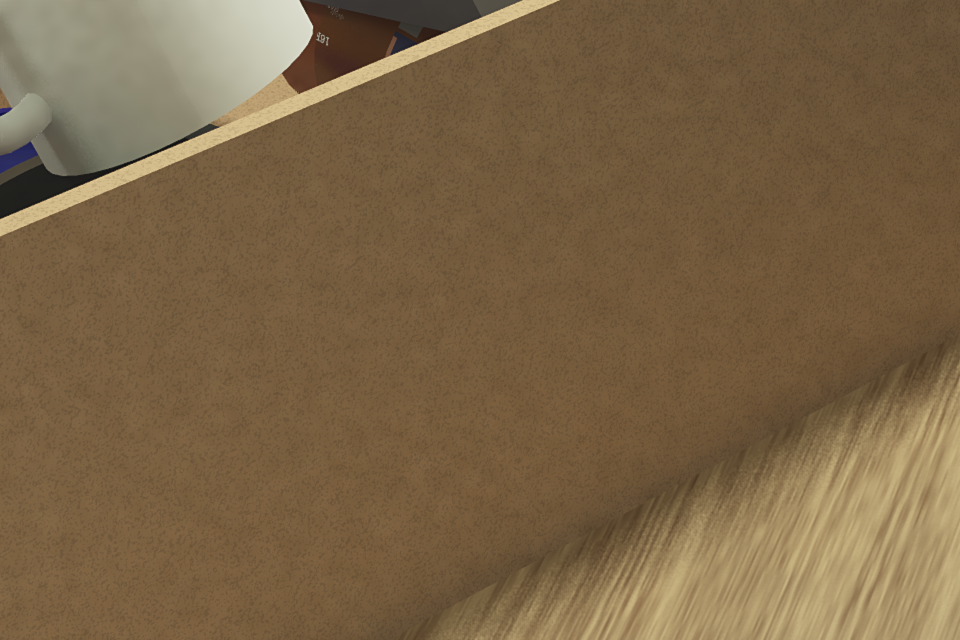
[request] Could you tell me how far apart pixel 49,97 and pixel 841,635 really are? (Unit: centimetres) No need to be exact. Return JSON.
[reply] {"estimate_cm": 26}
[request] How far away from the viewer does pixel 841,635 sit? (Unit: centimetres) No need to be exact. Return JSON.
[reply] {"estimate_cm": 102}
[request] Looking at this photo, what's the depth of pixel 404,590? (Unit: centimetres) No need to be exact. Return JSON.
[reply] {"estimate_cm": 102}
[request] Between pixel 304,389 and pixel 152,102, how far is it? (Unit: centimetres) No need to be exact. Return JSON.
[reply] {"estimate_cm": 10}
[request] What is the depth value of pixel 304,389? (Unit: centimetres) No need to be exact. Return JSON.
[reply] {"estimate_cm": 96}
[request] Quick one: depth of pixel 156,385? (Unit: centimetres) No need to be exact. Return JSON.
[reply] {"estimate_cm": 93}
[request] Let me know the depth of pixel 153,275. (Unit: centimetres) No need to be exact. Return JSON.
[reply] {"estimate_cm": 91}
